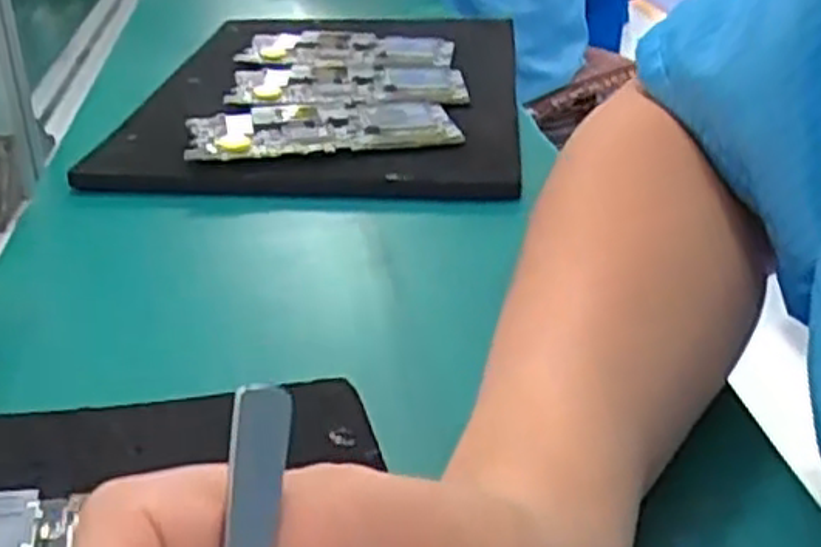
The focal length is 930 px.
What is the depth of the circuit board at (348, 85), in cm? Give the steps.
Opposite edges: (232, 87), (466, 85)
True size ≈ 16.5 cm
Size in the image = √((466 - 232)² + (87 - 85)²) = 234 px
Depth = focal length × true size / size in the image = 930 × 16.5 / 234 = 65.6 cm
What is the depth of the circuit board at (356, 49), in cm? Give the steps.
Opposite edges: (243, 49), (454, 47)
True size ≈ 16.5 cm
Size in the image = √((454 - 243)² + (49 - 47)²) = 211 px
Depth = focal length × true size / size in the image = 930 × 16.5 / 211 = 72.7 cm
